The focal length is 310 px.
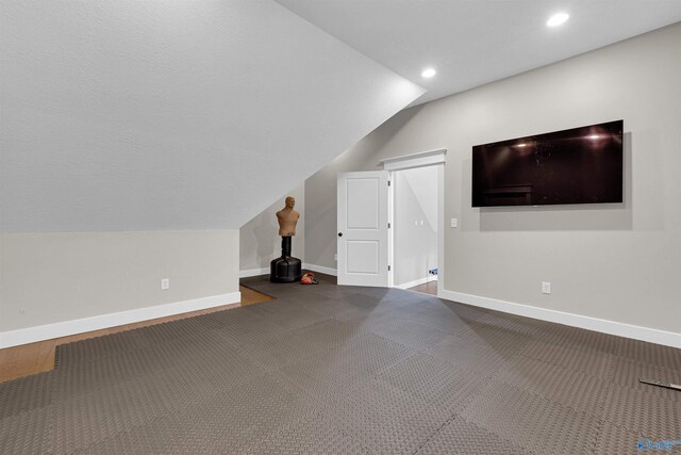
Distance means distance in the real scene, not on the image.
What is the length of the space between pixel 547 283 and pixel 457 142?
2.04 metres

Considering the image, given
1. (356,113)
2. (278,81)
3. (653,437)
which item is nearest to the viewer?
(653,437)

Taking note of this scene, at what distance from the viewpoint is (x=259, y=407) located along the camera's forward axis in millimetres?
1836

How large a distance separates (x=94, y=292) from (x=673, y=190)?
5547 millimetres

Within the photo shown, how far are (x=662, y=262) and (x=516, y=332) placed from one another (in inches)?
53.7

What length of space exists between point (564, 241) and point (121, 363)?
4.27 meters

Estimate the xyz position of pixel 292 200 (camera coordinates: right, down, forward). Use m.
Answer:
(-0.84, -0.46, 5.34)

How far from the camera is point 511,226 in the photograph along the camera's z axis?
3631 millimetres

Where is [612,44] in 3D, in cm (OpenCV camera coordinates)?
(261, -176, 294)

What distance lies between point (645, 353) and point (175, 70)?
4.36 m

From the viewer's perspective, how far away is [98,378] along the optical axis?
85.0 inches

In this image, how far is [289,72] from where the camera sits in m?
2.68

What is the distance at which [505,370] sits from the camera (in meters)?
2.29

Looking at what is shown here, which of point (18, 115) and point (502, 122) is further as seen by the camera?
point (502, 122)

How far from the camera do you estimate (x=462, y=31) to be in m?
2.71

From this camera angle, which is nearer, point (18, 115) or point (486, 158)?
point (18, 115)

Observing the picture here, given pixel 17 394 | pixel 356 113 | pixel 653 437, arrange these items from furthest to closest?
1. pixel 356 113
2. pixel 17 394
3. pixel 653 437

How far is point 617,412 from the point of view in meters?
1.78

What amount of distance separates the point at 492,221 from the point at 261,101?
2.98 metres

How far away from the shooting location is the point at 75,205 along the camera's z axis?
2.79m

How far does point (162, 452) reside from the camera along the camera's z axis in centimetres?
148

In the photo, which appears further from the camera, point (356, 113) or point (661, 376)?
point (356, 113)

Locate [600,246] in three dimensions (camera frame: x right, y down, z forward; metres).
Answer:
(2.57, 0.19, 3.03)
